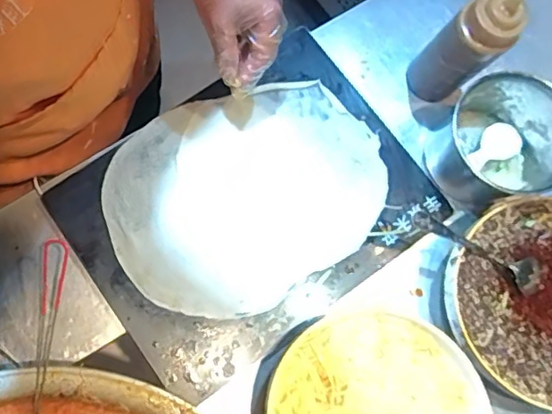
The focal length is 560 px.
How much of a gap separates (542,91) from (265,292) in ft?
1.28

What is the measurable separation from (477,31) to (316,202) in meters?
0.25

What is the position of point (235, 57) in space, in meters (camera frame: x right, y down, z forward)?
(-0.045, -0.152, 0.567)

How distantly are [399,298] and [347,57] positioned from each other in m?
0.32

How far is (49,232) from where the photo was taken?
631 mm

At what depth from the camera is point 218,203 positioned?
2.176 feet

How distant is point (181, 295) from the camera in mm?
623

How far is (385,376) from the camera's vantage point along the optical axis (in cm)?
64.0

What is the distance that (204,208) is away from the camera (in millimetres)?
657

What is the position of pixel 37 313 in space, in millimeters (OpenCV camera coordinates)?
(-279, 124, 609)

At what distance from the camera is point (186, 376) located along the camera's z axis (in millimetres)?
609

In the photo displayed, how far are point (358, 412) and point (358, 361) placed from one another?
53mm

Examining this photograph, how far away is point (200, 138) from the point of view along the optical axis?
2.201 feet

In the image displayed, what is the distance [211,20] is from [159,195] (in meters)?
0.22

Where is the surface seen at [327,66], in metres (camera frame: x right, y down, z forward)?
(0.058, -0.178, 0.724)

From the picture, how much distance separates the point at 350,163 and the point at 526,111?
218mm

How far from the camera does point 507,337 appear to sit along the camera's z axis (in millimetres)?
673

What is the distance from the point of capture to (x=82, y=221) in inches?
24.42
